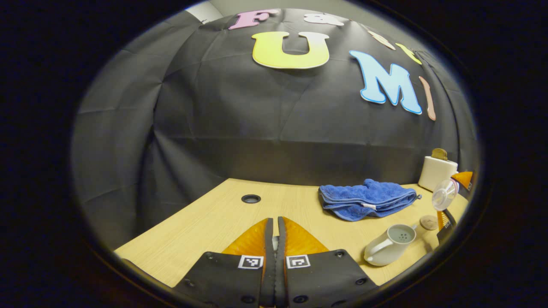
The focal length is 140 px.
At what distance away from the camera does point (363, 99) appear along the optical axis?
1.293 ft

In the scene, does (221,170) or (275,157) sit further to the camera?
(221,170)

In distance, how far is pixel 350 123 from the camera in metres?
0.418

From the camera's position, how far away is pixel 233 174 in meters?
0.532

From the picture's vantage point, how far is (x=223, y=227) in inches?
8.94

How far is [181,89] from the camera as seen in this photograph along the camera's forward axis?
1.330 feet

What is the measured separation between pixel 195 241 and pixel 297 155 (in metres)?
0.413

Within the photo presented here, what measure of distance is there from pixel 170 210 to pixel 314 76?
0.926 meters

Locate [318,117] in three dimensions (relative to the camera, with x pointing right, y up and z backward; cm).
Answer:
(15.0, 15.3, -43.4)

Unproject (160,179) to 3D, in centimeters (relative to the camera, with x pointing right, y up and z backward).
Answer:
(-51.5, -11.4, -45.3)

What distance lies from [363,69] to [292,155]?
20.85 inches

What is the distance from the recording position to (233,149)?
49.4 cm

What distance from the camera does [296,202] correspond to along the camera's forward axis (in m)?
0.369

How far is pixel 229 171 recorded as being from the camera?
52.8 centimetres

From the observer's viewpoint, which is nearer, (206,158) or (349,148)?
(349,148)

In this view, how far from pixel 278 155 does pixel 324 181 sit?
20.4 cm

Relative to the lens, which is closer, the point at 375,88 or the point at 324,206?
the point at 324,206

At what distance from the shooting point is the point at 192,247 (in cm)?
14.9

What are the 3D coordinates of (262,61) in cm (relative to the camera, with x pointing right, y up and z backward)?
(-4.6, 41.0, -39.8)

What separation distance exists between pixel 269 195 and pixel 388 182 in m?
0.509

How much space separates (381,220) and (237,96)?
24.51 inches
